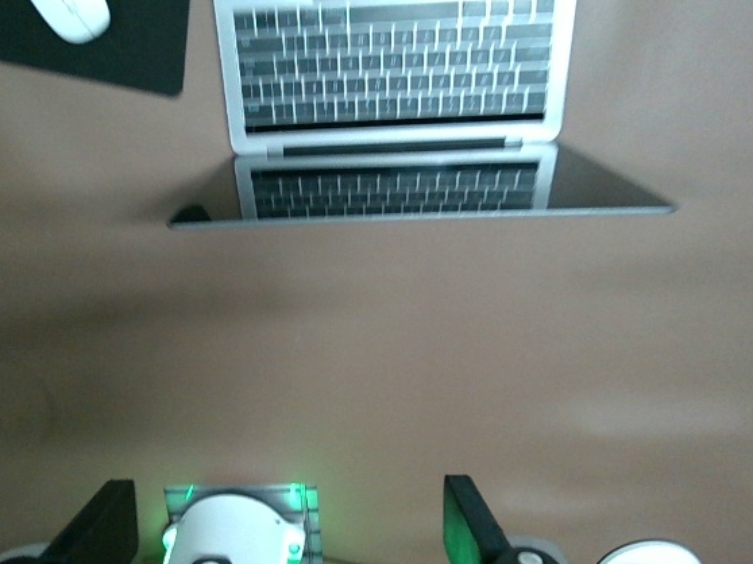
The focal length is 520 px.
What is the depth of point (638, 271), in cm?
52.6
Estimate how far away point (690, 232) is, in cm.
50.8
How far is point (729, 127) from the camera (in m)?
0.470
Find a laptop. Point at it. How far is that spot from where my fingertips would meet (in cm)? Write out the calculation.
Where the fingertips would meet: at (292, 489), depth ≈ 16.4 cm
Laptop: at (394, 89), depth ≈ 46.5 cm
Ahead = object depth − fingertip depth = 46.5 − 16.4 = 30.1 cm
Right of the fingertips ≈ 7.2 cm
Down from the fingertips ≈ -24.3 cm
Total distance = √(ahead² + right² + down²) = √(30.1² + 7.2² + (-24.3)²) = 39.3 cm
